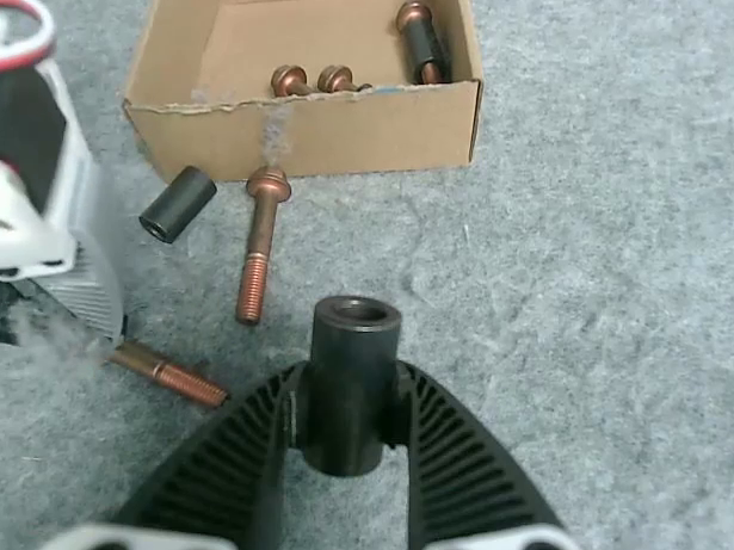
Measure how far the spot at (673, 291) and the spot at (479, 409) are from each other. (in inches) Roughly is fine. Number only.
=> 4
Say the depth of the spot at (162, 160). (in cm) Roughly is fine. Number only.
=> 25
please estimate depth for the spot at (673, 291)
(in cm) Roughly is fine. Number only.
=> 22
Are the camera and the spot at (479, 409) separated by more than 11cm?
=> Yes
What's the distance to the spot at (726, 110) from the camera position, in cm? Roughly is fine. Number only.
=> 27
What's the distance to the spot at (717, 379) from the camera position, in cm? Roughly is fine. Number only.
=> 20
